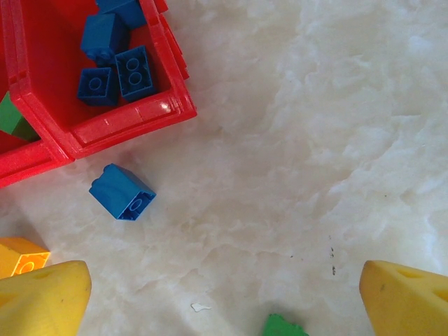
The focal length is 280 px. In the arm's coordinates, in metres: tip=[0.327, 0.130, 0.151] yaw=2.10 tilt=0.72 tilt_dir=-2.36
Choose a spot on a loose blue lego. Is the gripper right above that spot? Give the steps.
Loose blue lego: at (122, 192)
Where the gripper would land: (260, 253)
Error right in the picture ≈ -0.109 m
Error up in the picture ≈ 0.049 m
Picture right, in the arm's axes = (cos(yaw), sin(yaw)) = (cos(2.10), sin(2.10)) = (-0.505, 0.863)
Picture up, in the arm's axes = (-sin(yaw), cos(yaw)) = (-0.863, -0.505)
Move = error right × picture right + error up × picture up = -0.109 × (-0.505, 0.863) + 0.049 × (-0.863, -0.505) = (0.013, -0.119) m
Target = tip + move = (0.327, 0.130) + (0.013, -0.119) = (0.340, 0.011) m
Distance to move = √(0.013² + (-0.119)²) = 0.120 m
Lined up (within 0.02 m)? 0.120 ≥ 0.02, so no
